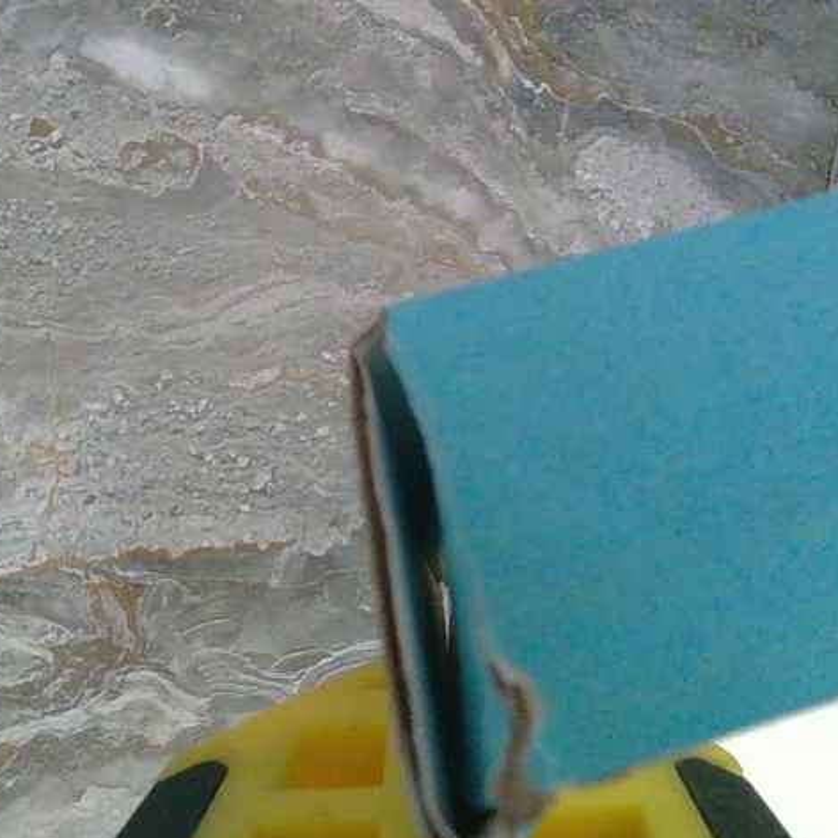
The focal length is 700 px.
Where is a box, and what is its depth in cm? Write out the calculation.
Location: (682, 469)
Opposite edges: (644, 243), (765, 719)
Span in pixels = √((765 - 644)² + (719 - 243)²) = 491 px
Physical span ≈ 3.6 cm
Depth = focal length × physical span / span in pixels = 700 × 3.6 / 491 = 5.1 cm
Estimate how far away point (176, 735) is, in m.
0.196
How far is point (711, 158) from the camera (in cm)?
25.9
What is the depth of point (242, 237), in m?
0.201
